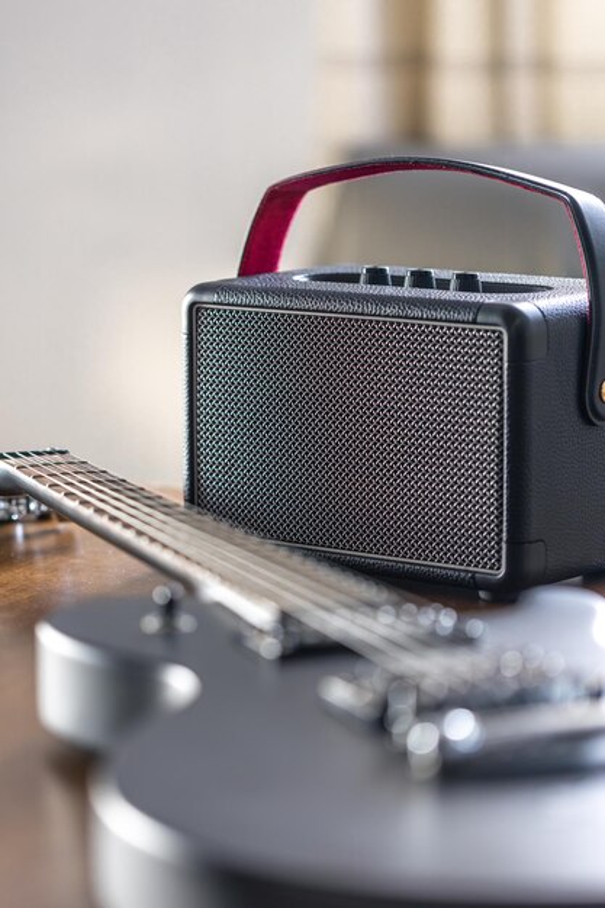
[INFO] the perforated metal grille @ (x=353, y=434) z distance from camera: 1.47 m
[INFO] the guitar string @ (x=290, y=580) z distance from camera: 1.19 m
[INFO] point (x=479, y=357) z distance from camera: 1.40 m
